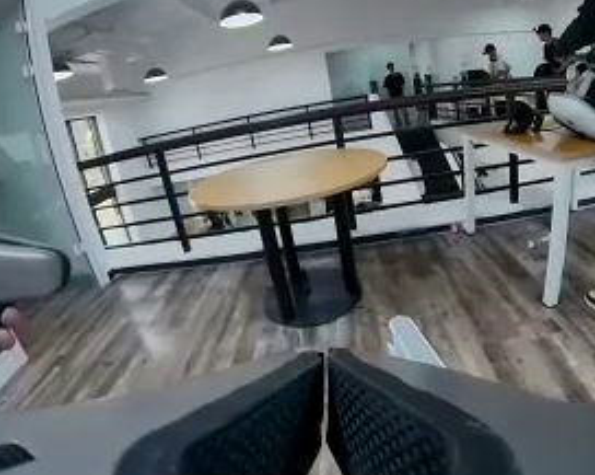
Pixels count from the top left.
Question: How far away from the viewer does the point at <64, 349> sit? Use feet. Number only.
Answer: 5.9

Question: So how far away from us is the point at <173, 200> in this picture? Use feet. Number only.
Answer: 8.2

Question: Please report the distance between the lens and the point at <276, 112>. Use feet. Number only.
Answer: 21.3

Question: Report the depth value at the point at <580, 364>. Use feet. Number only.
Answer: 3.3

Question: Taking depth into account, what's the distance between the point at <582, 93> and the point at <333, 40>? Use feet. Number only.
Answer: 19.0

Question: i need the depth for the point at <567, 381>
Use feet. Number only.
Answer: 3.2

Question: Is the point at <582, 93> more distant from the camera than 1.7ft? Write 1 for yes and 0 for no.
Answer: 1

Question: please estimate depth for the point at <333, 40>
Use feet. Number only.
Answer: 18.8

